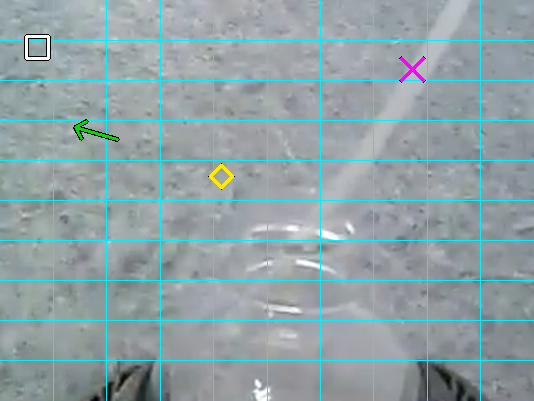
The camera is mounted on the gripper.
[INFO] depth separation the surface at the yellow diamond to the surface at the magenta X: 6.1 cm
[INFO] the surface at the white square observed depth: 33.3 cm
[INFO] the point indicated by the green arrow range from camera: 31.0 cm
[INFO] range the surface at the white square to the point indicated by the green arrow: 4.7 cm
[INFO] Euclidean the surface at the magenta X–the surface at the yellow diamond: 12.0 cm
